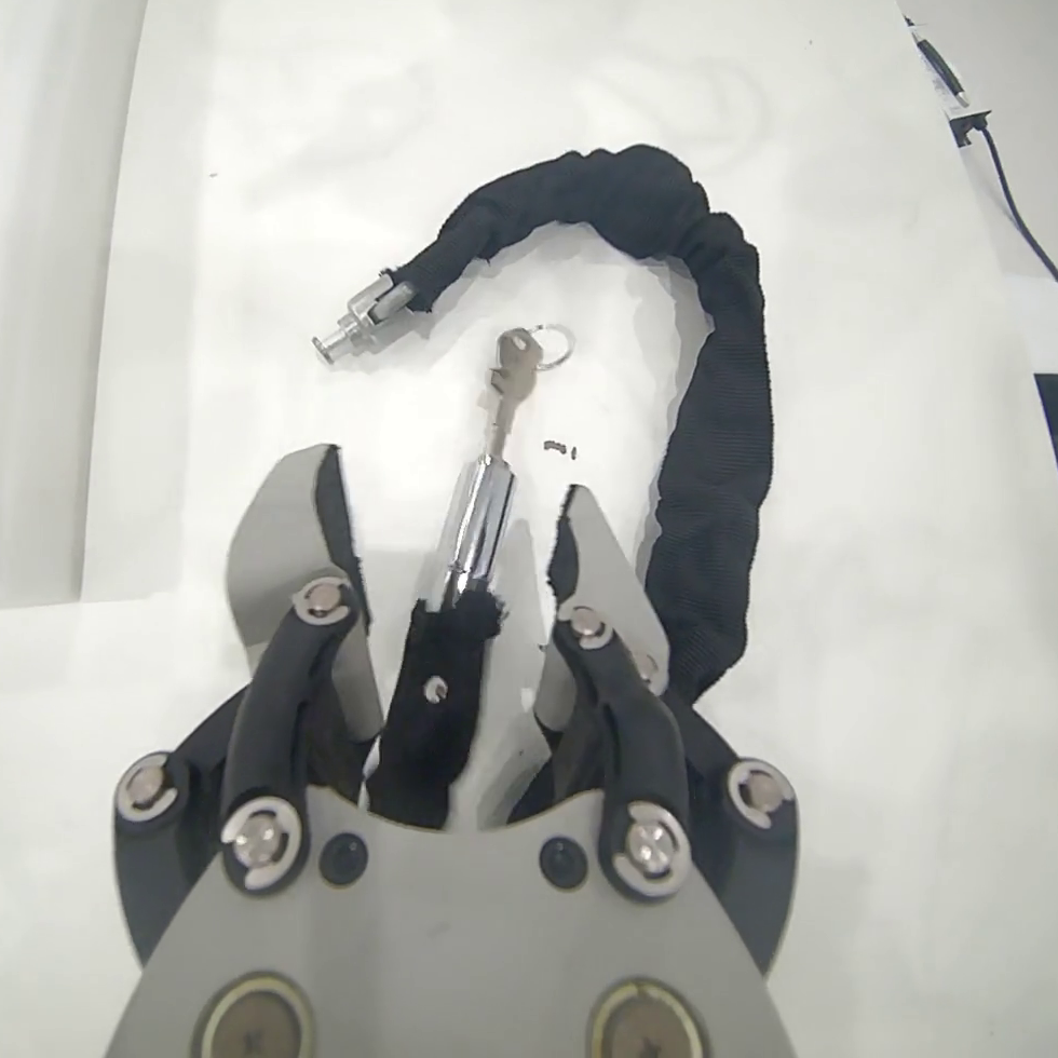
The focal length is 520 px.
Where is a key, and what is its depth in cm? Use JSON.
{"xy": [517, 351], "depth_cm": 17.9}
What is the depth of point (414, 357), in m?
0.183
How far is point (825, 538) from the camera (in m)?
0.178
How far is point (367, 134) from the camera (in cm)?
20.2
